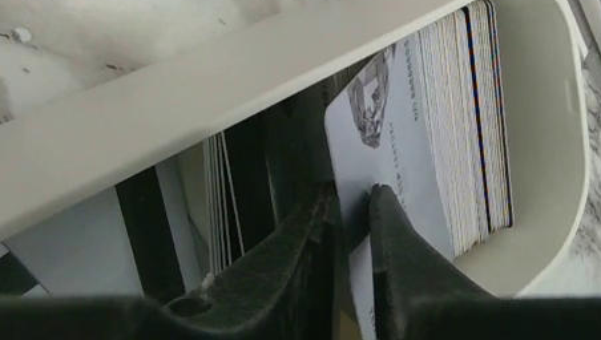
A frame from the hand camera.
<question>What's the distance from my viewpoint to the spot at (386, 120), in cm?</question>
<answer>The spot at (386, 120) has a depth from the camera of 15.0cm.</answer>
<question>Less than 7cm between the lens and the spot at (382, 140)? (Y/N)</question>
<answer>N</answer>
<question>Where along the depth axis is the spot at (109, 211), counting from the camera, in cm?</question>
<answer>From the viewpoint of this photo, the spot at (109, 211) is 18.2cm away.</answer>
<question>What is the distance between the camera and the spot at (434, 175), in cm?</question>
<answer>Seen from the camera, the spot at (434, 175) lies at a depth of 17.3cm.</answer>
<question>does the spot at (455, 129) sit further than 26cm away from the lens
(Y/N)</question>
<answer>N</answer>
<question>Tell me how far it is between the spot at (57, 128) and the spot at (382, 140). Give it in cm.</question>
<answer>The direct distance between the spot at (57, 128) and the spot at (382, 140) works out to 7.8cm.</answer>
